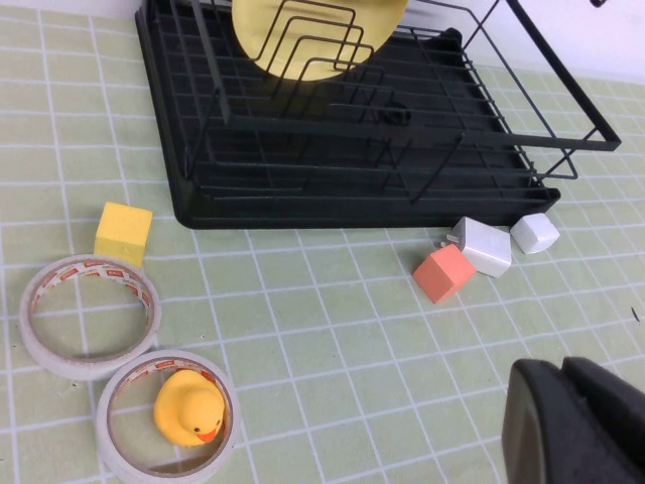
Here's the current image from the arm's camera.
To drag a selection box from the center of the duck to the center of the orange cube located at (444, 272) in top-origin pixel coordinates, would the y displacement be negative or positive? negative
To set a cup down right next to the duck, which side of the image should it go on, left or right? left
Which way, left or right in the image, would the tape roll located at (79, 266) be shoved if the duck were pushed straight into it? left
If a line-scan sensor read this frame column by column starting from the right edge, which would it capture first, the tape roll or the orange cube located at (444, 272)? the orange cube
